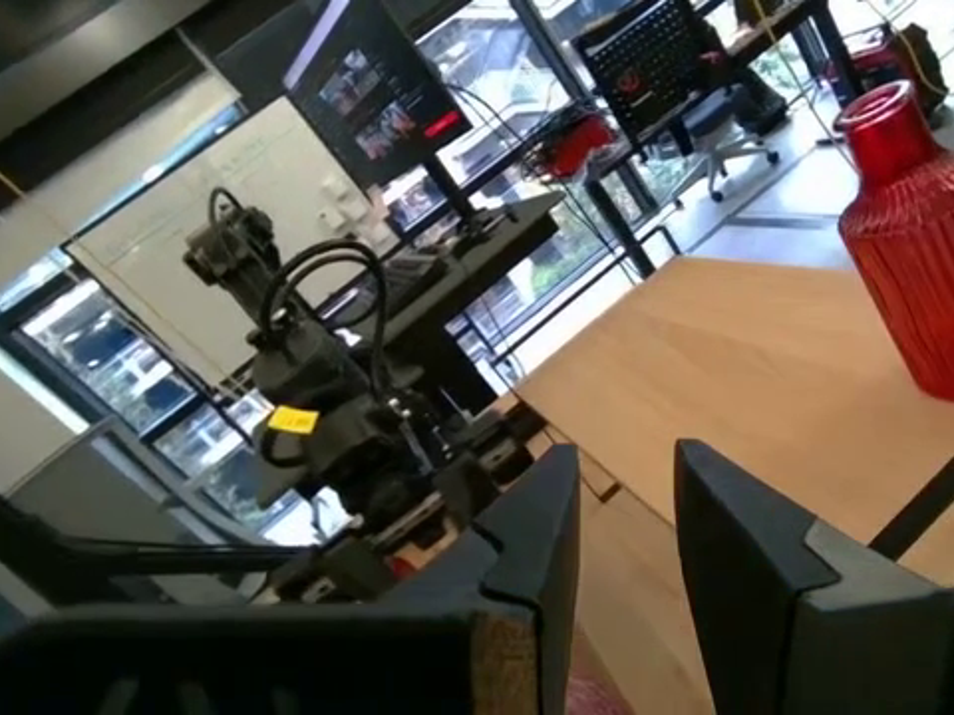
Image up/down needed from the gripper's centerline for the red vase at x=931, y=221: Up.
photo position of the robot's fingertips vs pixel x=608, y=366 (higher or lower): Lower.
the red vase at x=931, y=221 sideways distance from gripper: 12.0 cm right.
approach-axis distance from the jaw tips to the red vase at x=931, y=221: 13.8 cm.
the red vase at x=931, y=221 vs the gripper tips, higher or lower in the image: Higher.
